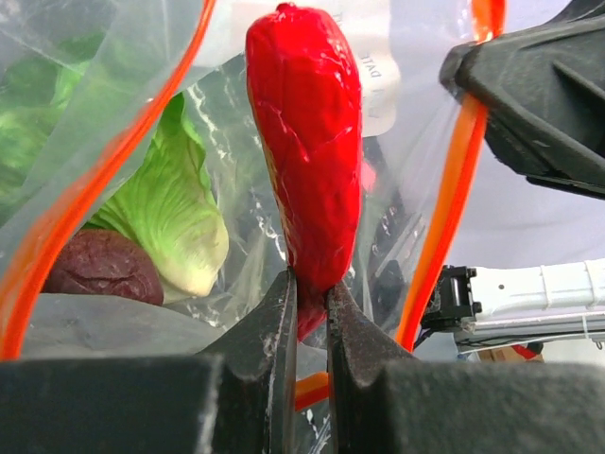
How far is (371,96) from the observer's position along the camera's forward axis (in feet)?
0.48

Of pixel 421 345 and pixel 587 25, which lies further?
pixel 421 345

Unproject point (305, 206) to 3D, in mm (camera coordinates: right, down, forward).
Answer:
(1, -5, 104)

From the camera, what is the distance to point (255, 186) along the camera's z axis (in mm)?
463

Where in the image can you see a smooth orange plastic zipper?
[66, 213]

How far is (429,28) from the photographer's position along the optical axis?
13.3 cm

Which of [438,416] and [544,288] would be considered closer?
[438,416]

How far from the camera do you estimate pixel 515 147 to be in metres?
0.16

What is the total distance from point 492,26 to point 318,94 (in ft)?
0.28

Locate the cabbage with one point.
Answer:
(175, 213)

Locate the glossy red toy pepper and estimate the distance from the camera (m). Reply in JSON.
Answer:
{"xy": [307, 143], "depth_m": 0.093}

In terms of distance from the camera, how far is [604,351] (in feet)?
2.44

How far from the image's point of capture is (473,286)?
0.52 metres

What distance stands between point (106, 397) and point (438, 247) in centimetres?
13.2

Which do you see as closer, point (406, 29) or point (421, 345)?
point (406, 29)

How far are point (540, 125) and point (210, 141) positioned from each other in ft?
1.11

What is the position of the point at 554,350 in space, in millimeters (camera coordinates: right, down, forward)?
(484, 237, 757)

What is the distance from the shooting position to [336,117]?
9.0 cm

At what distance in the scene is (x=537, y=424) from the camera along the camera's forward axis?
0.03 m
